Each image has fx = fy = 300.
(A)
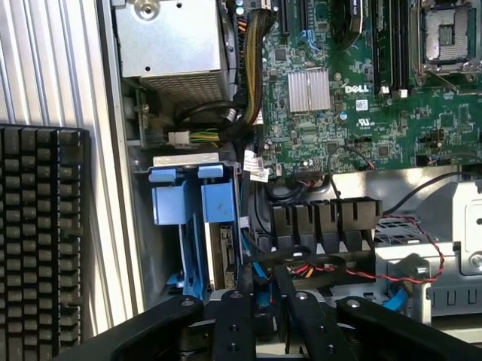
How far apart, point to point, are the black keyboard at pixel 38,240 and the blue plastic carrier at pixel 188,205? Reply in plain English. Measured point to point, the black keyboard at pixel 38,240 and the blue plastic carrier at pixel 188,205 are 234 mm apart.
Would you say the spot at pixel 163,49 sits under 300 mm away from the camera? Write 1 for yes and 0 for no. 1
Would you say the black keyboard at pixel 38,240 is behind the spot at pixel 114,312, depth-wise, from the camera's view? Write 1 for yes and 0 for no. 0
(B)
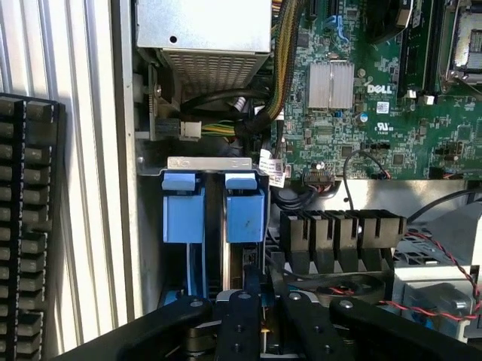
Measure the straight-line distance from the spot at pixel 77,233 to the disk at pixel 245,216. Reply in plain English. Measured point to point, the spot at pixel 77,233 and the disk at pixel 245,216 are 236 mm apart.
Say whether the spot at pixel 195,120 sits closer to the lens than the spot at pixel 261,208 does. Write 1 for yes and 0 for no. 0
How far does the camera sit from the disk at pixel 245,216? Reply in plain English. Relative to the camera, the disk at pixel 245,216 sits at a depth of 164 mm.
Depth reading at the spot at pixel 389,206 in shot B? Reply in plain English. The depth at the spot at pixel 389,206 in shot B is 338 mm.
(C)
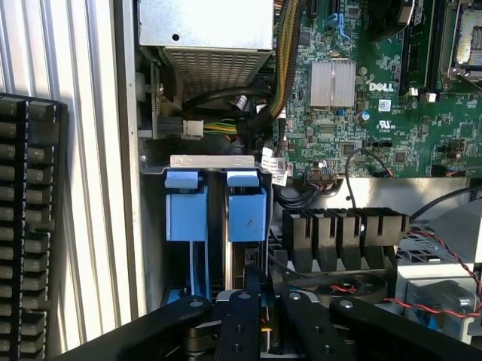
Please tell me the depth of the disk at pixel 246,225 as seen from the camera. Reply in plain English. The camera's distance to the disk at pixel 246,225 comes out to 165 mm.
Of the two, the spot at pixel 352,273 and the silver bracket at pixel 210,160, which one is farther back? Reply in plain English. Between the silver bracket at pixel 210,160 and the spot at pixel 352,273, the one that lies farther from the camera is the spot at pixel 352,273.
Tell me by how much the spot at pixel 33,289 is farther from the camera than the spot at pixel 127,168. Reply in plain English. The offset in depth of the spot at pixel 33,289 relative to the spot at pixel 127,168 is 143 mm.
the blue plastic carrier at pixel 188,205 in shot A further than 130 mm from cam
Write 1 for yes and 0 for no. 1
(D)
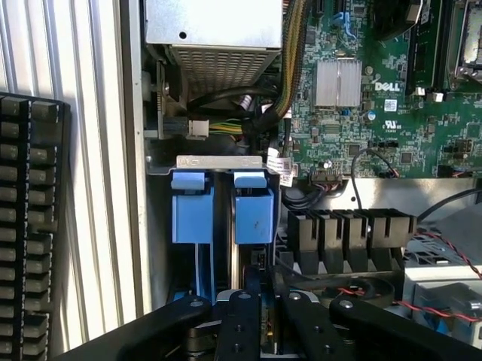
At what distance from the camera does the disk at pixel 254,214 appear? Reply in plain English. The distance from the camera to the disk at pixel 254,214 is 161 mm.
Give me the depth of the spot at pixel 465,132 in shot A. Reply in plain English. The spot at pixel 465,132 in shot A is at a depth of 335 mm.
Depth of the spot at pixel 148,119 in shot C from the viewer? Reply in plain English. From the lens, the spot at pixel 148,119 in shot C is about 171 mm away.
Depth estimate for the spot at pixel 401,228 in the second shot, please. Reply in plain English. The camera's distance to the spot at pixel 401,228 in the second shot comes out to 246 mm.
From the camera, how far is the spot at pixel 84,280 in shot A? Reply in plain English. The distance from the camera to the spot at pixel 84,280 in shot A is 359 mm.
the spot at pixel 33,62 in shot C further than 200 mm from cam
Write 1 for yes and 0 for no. 1
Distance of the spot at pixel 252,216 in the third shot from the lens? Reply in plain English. The depth at the spot at pixel 252,216 in the third shot is 165 mm.
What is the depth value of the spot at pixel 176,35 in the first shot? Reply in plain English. Along the camera's viewing axis, the spot at pixel 176,35 in the first shot is 183 mm out.
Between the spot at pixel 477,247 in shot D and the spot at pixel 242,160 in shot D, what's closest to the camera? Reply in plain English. In the comparison between the spot at pixel 477,247 in shot D and the spot at pixel 242,160 in shot D, the closer to the camera is the spot at pixel 242,160 in shot D.
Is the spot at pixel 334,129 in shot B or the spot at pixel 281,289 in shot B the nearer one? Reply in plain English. Of the spot at pixel 281,289 in shot B and the spot at pixel 334,129 in shot B, the one nearer the lens is the spot at pixel 281,289 in shot B.
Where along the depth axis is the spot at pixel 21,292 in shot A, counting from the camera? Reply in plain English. The distance between the lens and the spot at pixel 21,292 in shot A is 341 mm.
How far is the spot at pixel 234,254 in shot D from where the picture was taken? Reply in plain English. From where the picture was taken, the spot at pixel 234,254 in shot D is about 172 mm away.
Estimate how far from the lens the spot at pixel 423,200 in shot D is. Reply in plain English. From the lens, the spot at pixel 423,200 in shot D is about 335 mm away.
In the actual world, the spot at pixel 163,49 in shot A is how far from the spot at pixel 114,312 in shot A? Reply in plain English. The actual distance between the spot at pixel 163,49 in shot A and the spot at pixel 114,312 in shot A is close to 345 mm.
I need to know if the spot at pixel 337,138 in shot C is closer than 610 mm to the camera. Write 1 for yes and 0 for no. 1
